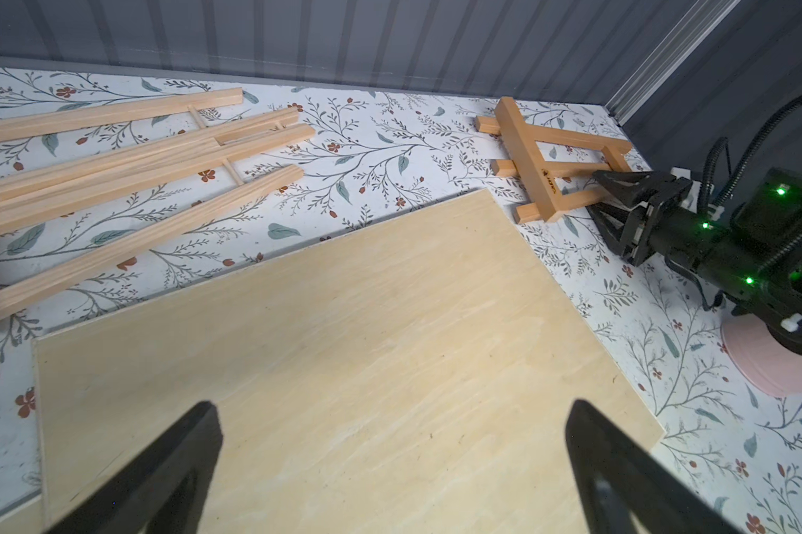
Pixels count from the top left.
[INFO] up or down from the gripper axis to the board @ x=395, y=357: Down.
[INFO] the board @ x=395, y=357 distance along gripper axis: 16.8 centimeters.
